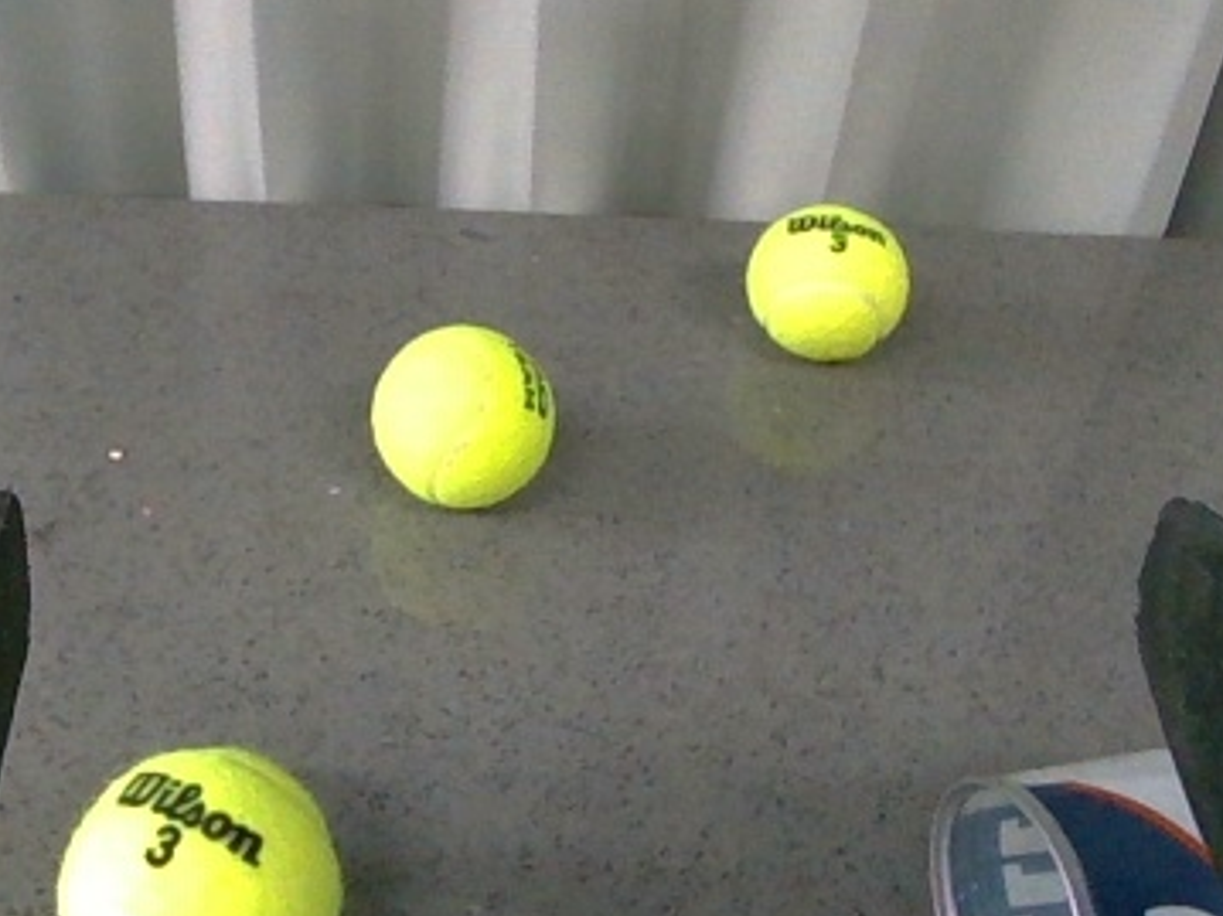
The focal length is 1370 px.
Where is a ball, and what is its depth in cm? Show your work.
Pixel: (202, 880)
Edge pixels: (58, 914), (339, 883)
Size in pixels = √((339 - 58)² + (914 - 883)²) = 283 px
Physical size ≈ 6.5 cm
Depth = focal length × physical size / size in pixels = 1370 × 6.5 / 283 = 31.5 cm
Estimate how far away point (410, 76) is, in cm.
68.4
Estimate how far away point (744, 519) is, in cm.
51.1
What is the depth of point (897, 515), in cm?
51.9
